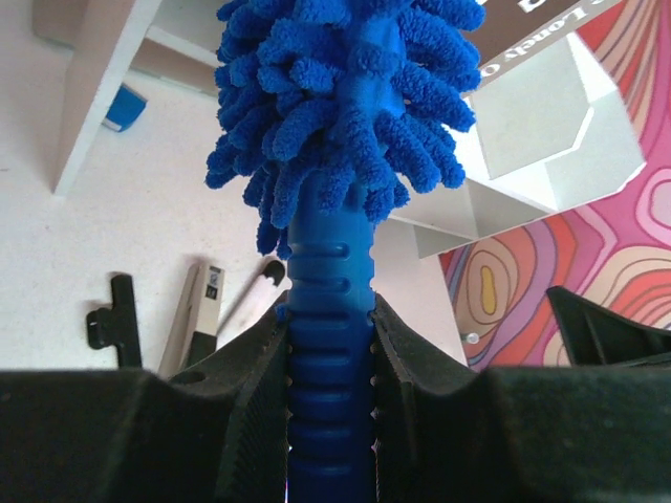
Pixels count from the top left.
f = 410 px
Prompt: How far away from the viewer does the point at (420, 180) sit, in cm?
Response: It's about 10.1 centimeters away.

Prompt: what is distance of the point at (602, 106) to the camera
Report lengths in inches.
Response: The depth is 21.9 inches.

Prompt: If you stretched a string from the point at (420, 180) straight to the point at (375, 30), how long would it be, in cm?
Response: About 3.7 centimeters.

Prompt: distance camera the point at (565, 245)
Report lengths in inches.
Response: 27.3 inches.

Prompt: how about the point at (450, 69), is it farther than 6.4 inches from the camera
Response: no

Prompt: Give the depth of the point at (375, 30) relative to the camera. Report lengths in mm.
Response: Its depth is about 96 millimeters.

